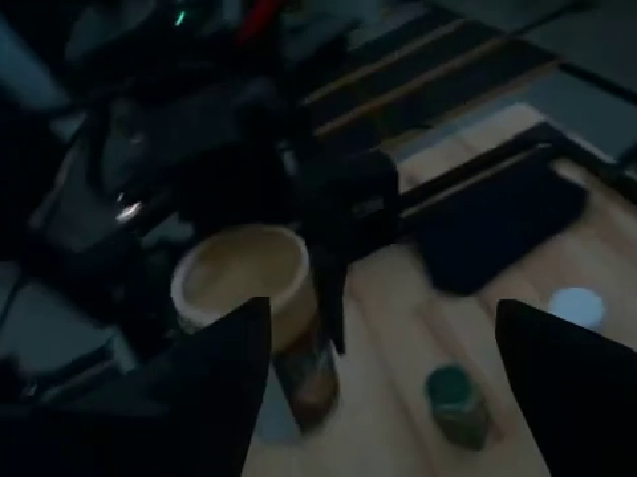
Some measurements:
[INFO] camera depth of the point at x=483, y=56: 260 centimeters
[INFO] camera-to-point at x=439, y=206 distance: 65 centimeters
[INFO] distance camera to the point at x=486, y=245: 58 centimeters
[INFO] the point at x=216, y=351 z distance from camera: 8 centimeters
